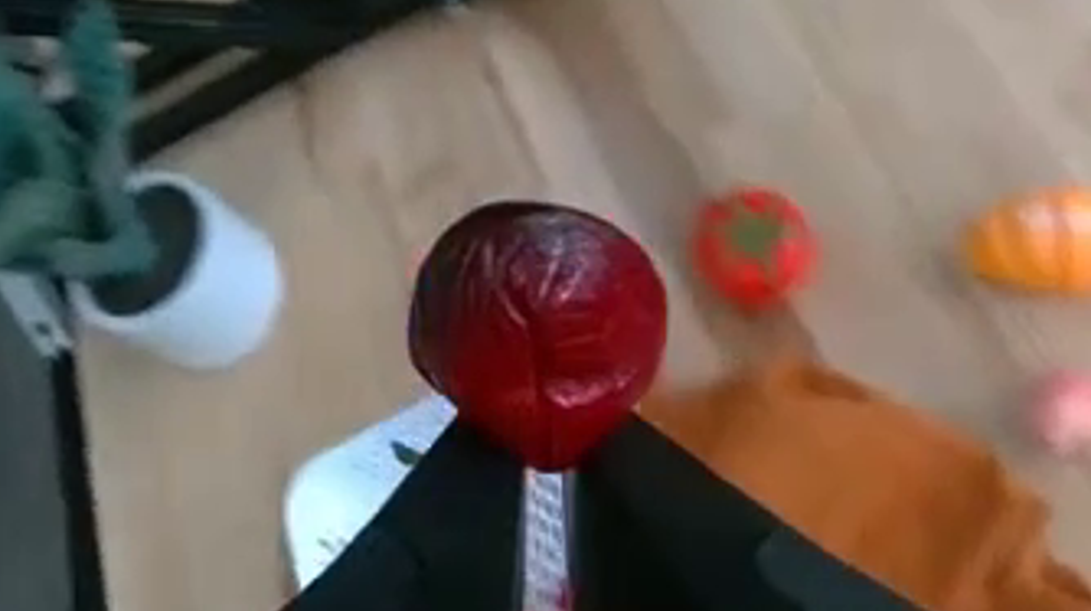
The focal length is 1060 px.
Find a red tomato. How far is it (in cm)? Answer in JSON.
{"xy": [752, 240], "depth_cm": 47.8}
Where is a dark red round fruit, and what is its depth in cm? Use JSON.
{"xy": [537, 305], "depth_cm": 9.3}
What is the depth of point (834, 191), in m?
0.518
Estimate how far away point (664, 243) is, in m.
0.541
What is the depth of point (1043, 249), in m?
0.446
